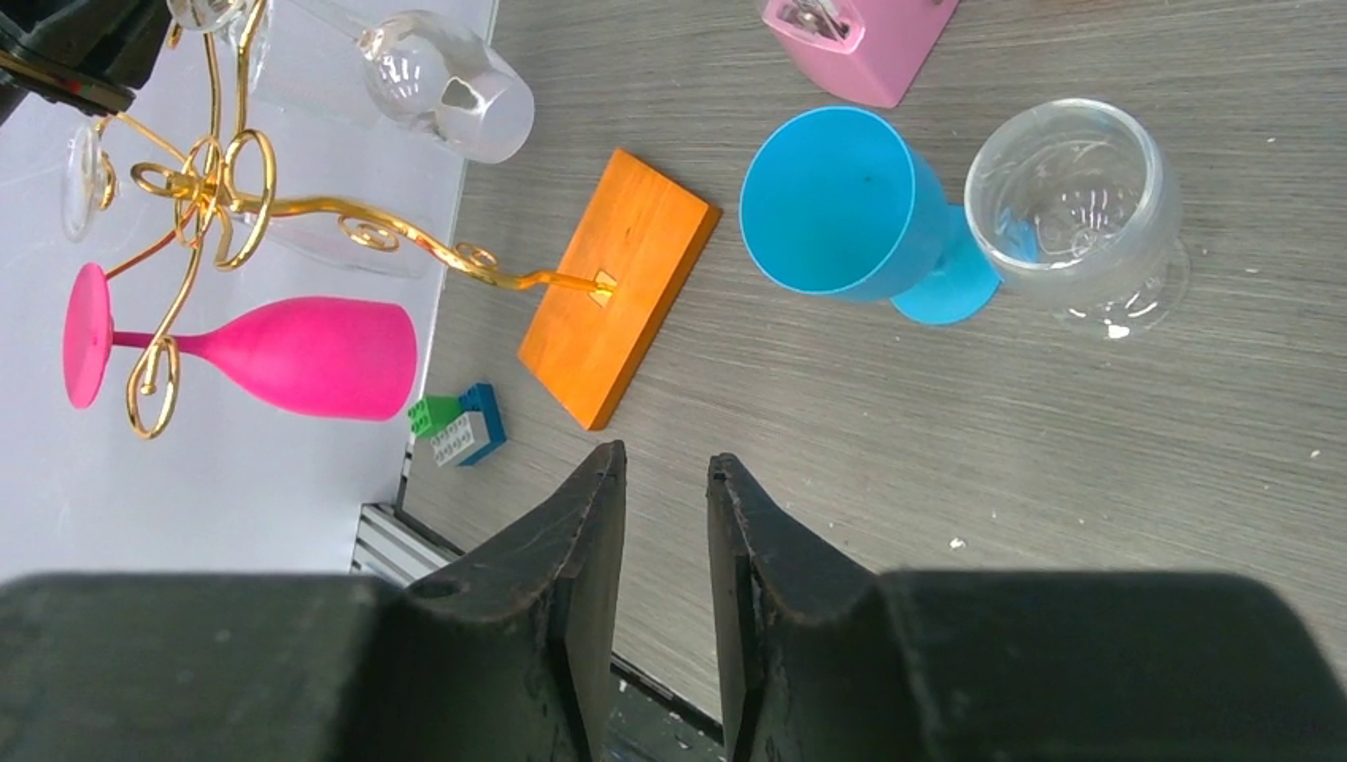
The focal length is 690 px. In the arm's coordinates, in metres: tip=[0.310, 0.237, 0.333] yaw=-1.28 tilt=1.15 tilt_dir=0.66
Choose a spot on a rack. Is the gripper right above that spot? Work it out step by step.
Rack: at (620, 286)
Where the gripper would land: (1015, 470)
Offset right in the picture: about -0.285 m
Offset up in the picture: about 0.152 m
Picture right, in the arm's axes = (cos(yaw), sin(yaw)) = (cos(-1.28), sin(-1.28)) = (0.287, -0.958)
Picture up, in the arm's axes = (-sin(yaw), cos(yaw)) = (0.958, 0.287)
Move = offset right * picture right + offset up * picture up = -0.285 * (0.287, -0.958) + 0.152 * (0.958, 0.287) = (0.064, 0.317) m
New position = tip + move = (0.310, 0.237) + (0.064, 0.317) = (0.374, 0.554) m
Length of the move = sqrt(0.064^2 + 0.317^2) = 0.323 m
Lined up (within 0.02 m)? 0.323 >= 0.02, so no
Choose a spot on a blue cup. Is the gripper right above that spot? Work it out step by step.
Blue cup: at (844, 200)
Where the gripper would land: (1015, 470)
Offset right in the picture: about -0.052 m
Offset up in the picture: about 0.142 m
Picture right, in the arm's axes = (cos(yaw), sin(yaw)) = (cos(-1.28), sin(-1.28)) = (0.287, -0.958)
Picture up, in the arm's axes = (-sin(yaw), cos(yaw)) = (0.958, 0.287)
Move = offset right * picture right + offset up * picture up = -0.052 * (0.287, -0.958) + 0.142 * (0.958, 0.287) = (0.121, 0.091) m
New position = tip + move = (0.310, 0.237) + (0.121, 0.091) = (0.431, 0.328) m
Length of the move = sqrt(0.121^2 + 0.091^2) = 0.151 m
Lined up (within 0.02 m)? 0.151 >= 0.02, so no
